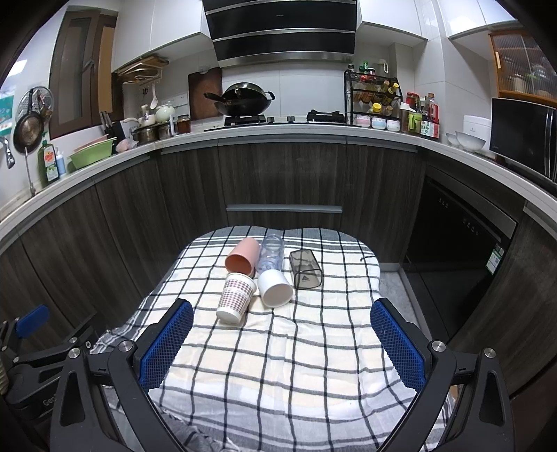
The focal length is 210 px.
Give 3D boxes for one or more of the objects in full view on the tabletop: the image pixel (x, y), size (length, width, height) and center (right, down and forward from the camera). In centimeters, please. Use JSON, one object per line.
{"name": "patterned paper cup", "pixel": [238, 289], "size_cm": [9.1, 6.3, 6.7], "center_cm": [-8.5, 15.6, 41.9]}
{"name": "white cup", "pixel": [275, 290], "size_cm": [6.9, 5.7, 6.4], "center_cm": [-1.0, 13.7, 45.2]}

